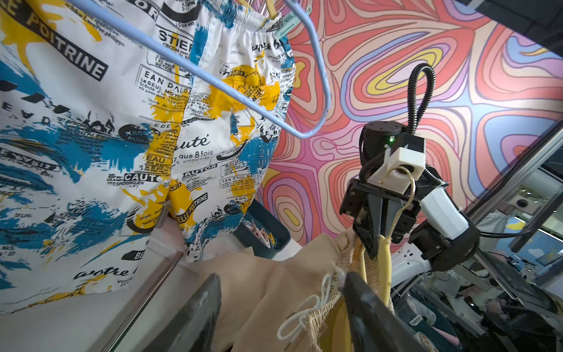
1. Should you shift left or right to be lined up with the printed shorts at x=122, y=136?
Going by the photo, left.
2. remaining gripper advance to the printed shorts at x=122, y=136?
Estimated 17.6 cm.
